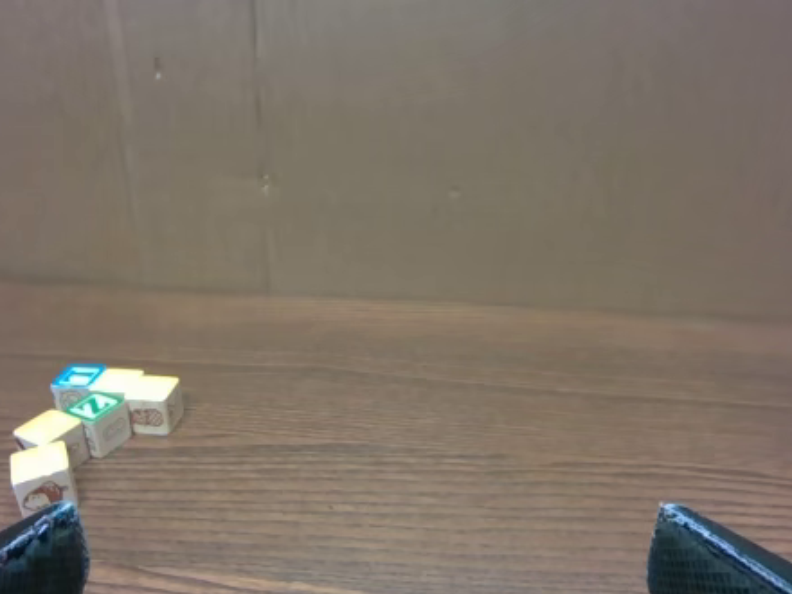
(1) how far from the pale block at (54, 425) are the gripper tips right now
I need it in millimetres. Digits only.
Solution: 343
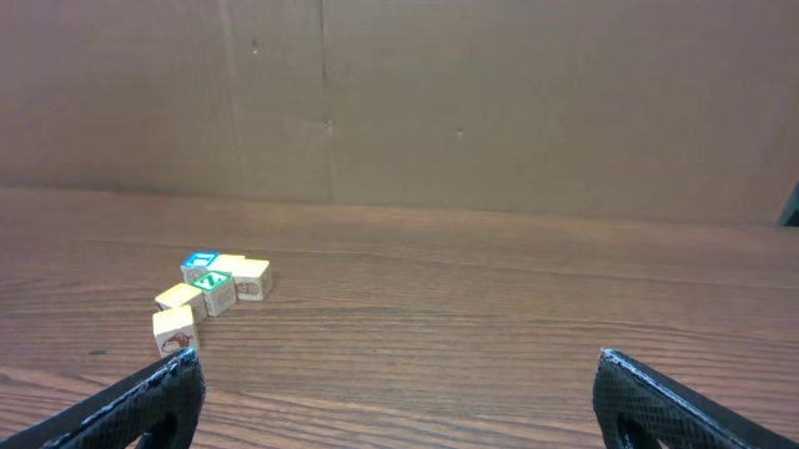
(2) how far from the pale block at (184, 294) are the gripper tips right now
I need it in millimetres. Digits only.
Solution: 342
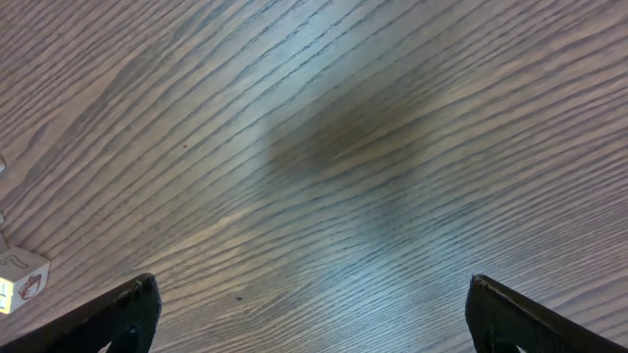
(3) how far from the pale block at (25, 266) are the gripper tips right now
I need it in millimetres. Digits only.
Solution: 258
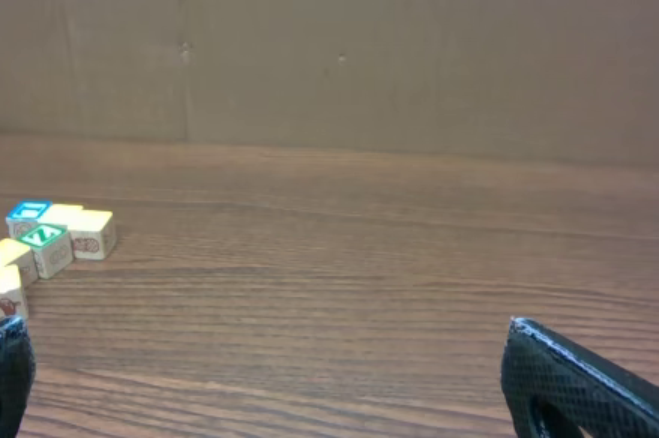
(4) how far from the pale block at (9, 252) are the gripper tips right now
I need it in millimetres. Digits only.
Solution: 342
